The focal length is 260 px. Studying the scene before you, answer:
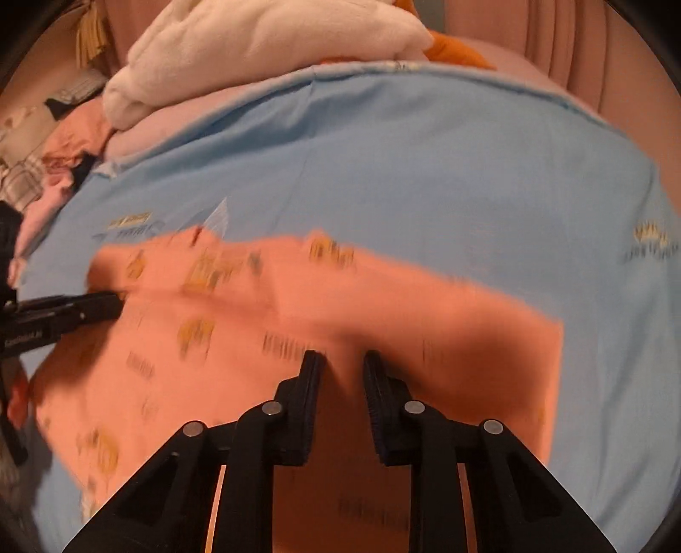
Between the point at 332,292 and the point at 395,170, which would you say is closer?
the point at 332,292

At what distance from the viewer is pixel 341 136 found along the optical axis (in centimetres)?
20.2

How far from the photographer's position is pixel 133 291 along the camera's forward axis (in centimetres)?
15.2

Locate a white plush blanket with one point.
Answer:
(264, 47)

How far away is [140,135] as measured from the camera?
27.5cm

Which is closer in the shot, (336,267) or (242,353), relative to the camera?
(242,353)

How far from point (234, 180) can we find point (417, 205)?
0.534 feet

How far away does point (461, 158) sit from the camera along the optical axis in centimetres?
16.9

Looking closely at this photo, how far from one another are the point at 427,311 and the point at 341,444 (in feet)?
0.234

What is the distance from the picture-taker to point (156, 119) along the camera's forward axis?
27.0 cm

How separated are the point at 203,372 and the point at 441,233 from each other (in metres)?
0.156

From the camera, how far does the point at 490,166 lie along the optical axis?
0.531 feet

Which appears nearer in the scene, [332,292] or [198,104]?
[332,292]

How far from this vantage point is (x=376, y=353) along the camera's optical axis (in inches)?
4.30

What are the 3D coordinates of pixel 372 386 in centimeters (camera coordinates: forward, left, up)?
(9.1, -1.2, -3.5)

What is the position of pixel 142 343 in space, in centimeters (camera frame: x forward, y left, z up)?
(12.6, 12.2, -3.2)

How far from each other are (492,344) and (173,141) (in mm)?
358

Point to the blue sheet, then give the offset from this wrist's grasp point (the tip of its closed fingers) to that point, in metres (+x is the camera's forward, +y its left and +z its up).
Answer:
(425, 170), offset (0.044, -0.063, 0.126)

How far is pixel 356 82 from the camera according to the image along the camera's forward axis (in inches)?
7.23

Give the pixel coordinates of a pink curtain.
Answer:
[574, 51]
